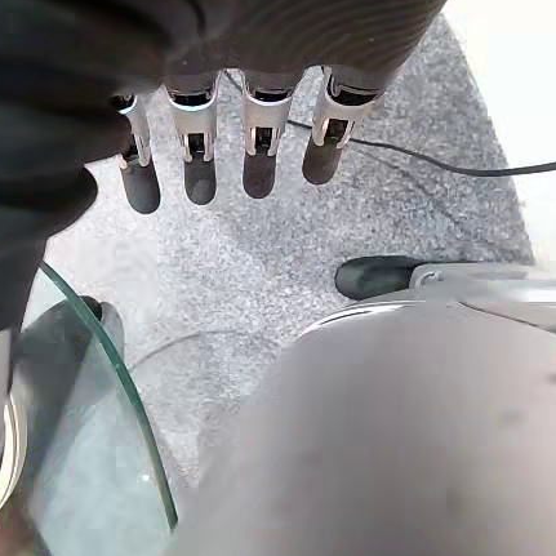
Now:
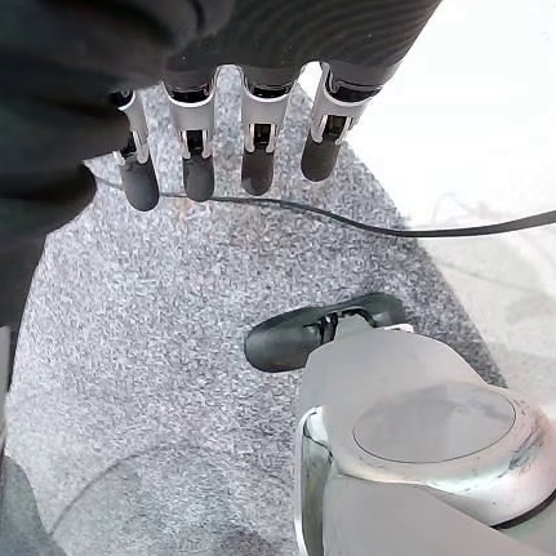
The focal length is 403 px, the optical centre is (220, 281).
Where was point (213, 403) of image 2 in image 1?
[292, 311]
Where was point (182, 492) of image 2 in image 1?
[244, 370]
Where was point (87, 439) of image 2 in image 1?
[178, 309]
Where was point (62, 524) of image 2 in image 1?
[140, 366]
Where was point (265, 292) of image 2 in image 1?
[368, 233]
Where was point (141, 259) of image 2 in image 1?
hidden
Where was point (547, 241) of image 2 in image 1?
out of view
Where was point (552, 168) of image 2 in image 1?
out of view
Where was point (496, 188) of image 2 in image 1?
out of view
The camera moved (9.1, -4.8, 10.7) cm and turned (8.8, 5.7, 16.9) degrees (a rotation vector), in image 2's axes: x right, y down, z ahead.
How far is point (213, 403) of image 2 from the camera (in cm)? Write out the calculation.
Same point in image 1: (292, 311)
Lens distortion: small
Without the rotation = (292, 311) rotated by (-8.8, -5.7, -16.9) degrees = (267, 356)
Disparity in x = 267 - 213 = 54 px
Pixels from centre = 267 - 220 = 47 px
Depth = (focal length × move right - pixels from centre × move ahead) / disparity = (403 × 9.1 - 47 × 10.7) / 54 = (3667.3 - 502.9) / 54 = 3164.4 / 54 = 58.6 cm
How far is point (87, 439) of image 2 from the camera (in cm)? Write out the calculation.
Same point in image 1: (178, 309)
Lens distortion: small
Without the rotation = (178, 309) rotated by (-8.8, -5.7, -16.9) degrees = (156, 390)
Disparity in x = 156 - 87 = 69 px
Pixels from centre = 156 - 220 = -64 px
Depth = (focal length × move right - pixels from centre × move ahead) / disparity = (403 × 9.1 - (-64) × 10.7) / 69 = (3667.3 - (-684.8)) / 69 = 4352.1 / 69 = 63.1 cm
